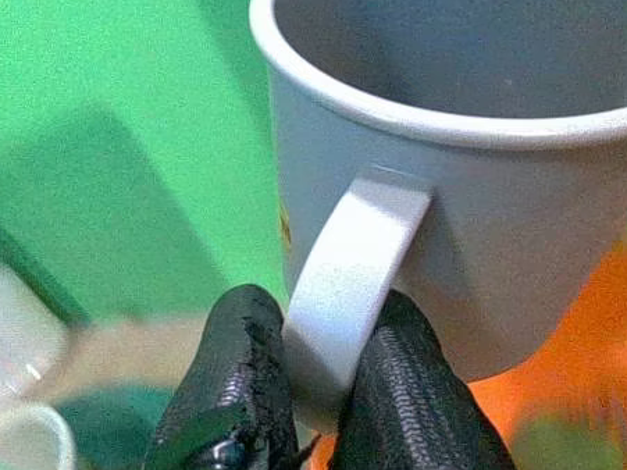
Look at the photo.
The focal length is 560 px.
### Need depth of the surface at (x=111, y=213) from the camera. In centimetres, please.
The depth is 36.7 centimetres.

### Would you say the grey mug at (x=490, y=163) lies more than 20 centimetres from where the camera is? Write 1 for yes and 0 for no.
0

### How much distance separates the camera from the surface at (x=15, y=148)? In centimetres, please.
35.9 centimetres or so.

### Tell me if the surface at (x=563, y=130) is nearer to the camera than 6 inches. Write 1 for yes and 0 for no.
1

